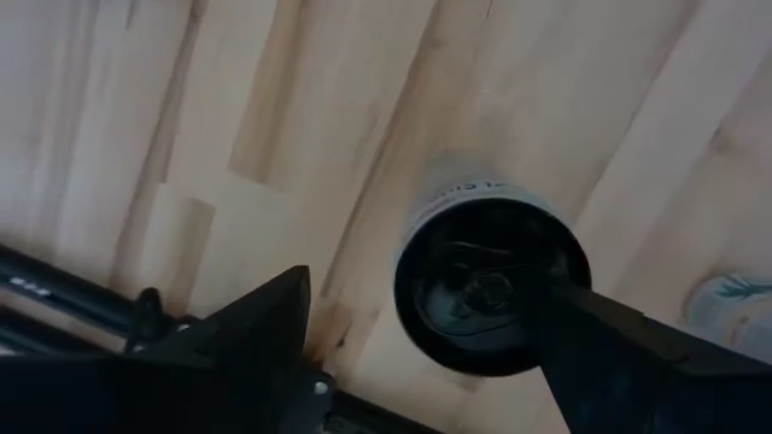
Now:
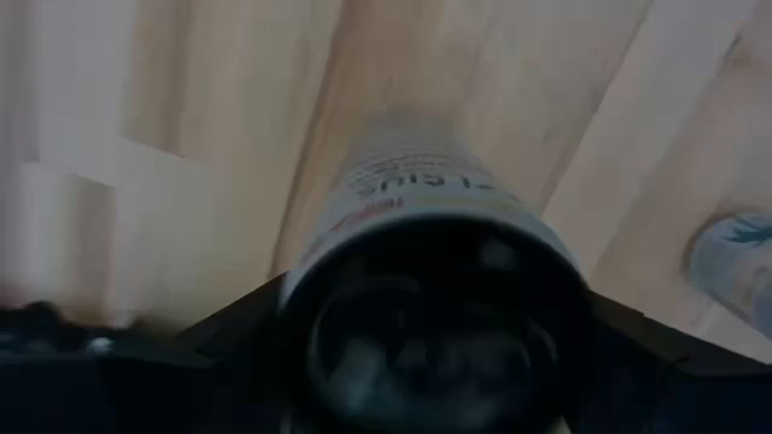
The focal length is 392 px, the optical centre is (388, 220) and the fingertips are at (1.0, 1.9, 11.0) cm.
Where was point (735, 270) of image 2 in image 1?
[723, 319]
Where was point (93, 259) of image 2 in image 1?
[189, 263]
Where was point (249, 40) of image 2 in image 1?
[333, 103]
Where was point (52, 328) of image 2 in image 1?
[156, 313]
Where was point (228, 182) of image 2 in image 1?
[302, 211]
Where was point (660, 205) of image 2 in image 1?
[660, 259]
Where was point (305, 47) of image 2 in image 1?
[374, 108]
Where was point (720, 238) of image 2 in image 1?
[713, 292]
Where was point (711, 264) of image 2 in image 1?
[703, 314]
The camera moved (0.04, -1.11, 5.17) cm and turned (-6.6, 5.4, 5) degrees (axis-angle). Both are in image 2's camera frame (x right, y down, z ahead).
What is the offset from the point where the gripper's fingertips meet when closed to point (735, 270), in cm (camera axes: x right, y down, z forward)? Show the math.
Match in image 1: (723, 319)
Lens distortion: small
Corrected for the turn = (723, 319) rotated by (6.6, -5.4, -5) degrees = (663, 242)
Shift in x = 663 − 735 = -72 px
Pixels from centre = 663 − 388 = 275 px
Depth = (focal length × move right − pixels from centre × move ahead) ÷ shift = (392 × 0.04 − 275 × 5.17) ÷ (-72) = (15.68 − 1421.75) ÷ (-72) = -1406.07 ÷ (-72) = 19.5 cm
Right of the camera ≈ 17.5 cm
Down from the camera ≈ 2.5 cm
From the fingertips = (right, down, depth) − fingertips = (17.5, 2.5, 19.5) − (1.0, 1.9, 11.0) = (16.5, 0.6, 8.5) cm
If I closed now, would that point be between the fingertips? no
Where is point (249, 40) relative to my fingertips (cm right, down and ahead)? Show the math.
Match in image 1: (333, 103)
Lens distortion: small
Corrected for the turn = (333, 103) rotated by (6.6, -5.4, -5) degrees = (279, 56)
Shift in x = 279 − 249 = 30 px
Pixels from centre = 279 − 388 = -109 px
Depth = (focal length × move right − pixels from centre × move ahead) ÷ shift = (392 × 0.04 − (-109) × 5.17) ÷ 30 = (15.68 − (-563.53)) ÷ 30 = 579.21 ÷ 30 = 19.3 cm
Right of the camera = (x − centre x) × depth ÷ focal length = (249 − 388) × 19.3 ÷ 392 = -6.8 cm
Down from the camera = (y − centre y) × depth ÷ focal length = (40 − 220) × 19.3 ÷ 392 = -8.9 cm
From the fingertips = (right, down, depth) − fingertips = (-6.8, -8.9, 19.3) − (1.0, 1.9, 11.0) = (-7.8, -10.8, 8.3) cm
If I closed now, would that point be between the fingertips? no
